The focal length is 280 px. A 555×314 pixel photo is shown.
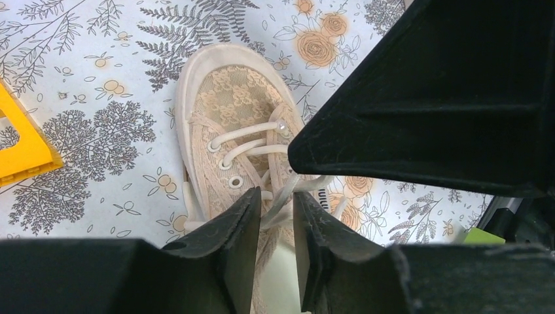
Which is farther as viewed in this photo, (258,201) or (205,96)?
(205,96)

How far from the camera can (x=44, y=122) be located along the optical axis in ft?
0.718

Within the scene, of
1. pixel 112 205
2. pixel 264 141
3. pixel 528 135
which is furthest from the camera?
pixel 112 205

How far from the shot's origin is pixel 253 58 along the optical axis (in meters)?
0.213

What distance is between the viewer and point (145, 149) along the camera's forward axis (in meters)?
0.228

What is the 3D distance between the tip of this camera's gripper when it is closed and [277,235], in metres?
0.029

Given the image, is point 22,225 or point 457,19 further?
point 22,225

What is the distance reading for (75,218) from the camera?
0.204 m

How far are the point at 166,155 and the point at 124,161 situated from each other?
0.105ft

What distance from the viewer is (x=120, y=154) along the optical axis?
0.223 meters

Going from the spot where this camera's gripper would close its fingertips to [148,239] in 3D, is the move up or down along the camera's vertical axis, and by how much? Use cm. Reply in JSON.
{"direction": "down", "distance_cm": 4.1}

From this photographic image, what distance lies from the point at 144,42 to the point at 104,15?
0.045m

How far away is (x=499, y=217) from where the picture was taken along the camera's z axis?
0.274 m

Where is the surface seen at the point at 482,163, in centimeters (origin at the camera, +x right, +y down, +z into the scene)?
(6.4, 0.1, 8.7)

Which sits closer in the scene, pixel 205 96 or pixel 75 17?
pixel 205 96

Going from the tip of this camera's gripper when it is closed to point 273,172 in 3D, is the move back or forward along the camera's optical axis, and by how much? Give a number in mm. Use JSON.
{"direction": "forward", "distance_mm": 28}

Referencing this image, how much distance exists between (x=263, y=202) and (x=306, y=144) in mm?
68

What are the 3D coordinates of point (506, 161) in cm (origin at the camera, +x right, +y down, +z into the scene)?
(6.9, 0.0, 8.4)

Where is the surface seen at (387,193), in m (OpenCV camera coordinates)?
(0.101, 0.031, 0.260)

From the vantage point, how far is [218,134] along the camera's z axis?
0.616ft

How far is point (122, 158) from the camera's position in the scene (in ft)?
0.731

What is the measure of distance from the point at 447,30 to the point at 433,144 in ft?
0.113

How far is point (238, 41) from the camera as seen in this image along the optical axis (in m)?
0.276

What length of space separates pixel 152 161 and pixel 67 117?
0.250ft

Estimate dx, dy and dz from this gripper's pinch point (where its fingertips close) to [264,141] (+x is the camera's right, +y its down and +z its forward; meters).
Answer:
(-0.007, -0.031, 0.041)

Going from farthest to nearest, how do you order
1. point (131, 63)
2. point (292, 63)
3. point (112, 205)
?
point (292, 63) → point (131, 63) → point (112, 205)

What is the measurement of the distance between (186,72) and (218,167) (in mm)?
77
